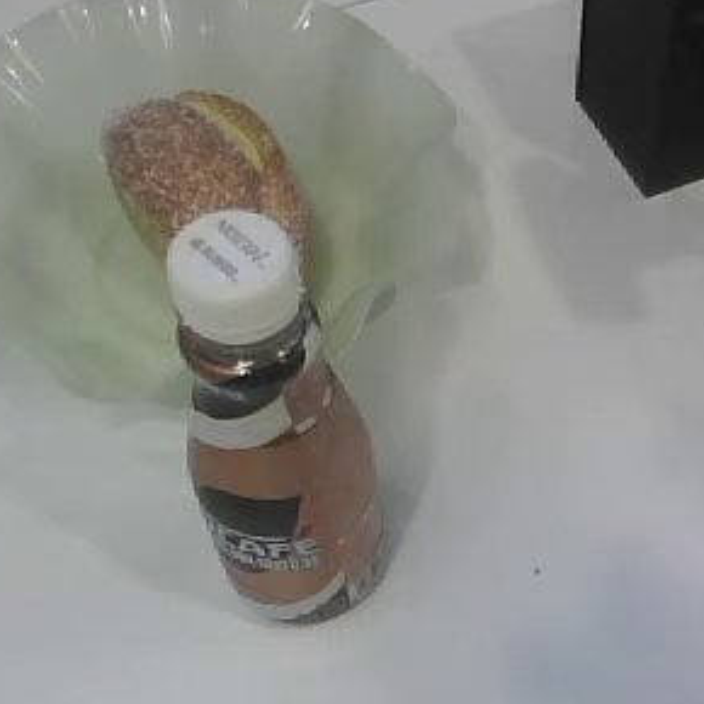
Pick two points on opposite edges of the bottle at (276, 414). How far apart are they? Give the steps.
Real size ~ 4.7 cm
Opposite edges: (189, 443), (346, 391)
Size in the image = sqrt((346 - 189)**2 + (443 - 391)**2) = 165 px
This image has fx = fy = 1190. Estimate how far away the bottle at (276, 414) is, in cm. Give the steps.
Distance from the camera = focal length * real size / size in the image = 1190 * 4.7 / 165 = 33.9 cm
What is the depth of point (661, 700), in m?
0.42
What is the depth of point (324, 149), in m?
0.52
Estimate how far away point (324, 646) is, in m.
0.42
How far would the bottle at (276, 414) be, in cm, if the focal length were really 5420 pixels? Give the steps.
Distance from the camera = focal length * real size / size in the image = 5420 * 4.7 / 165 = 154.4 cm
